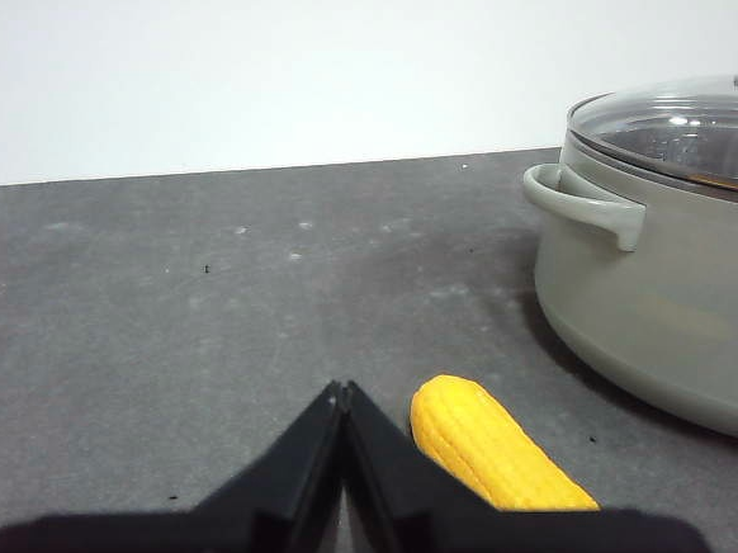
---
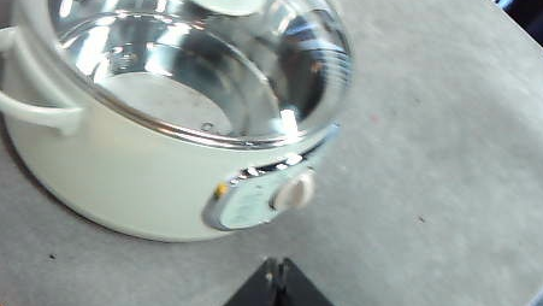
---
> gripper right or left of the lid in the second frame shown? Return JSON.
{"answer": "right"}
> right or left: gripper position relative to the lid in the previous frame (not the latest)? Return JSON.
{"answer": "left"}
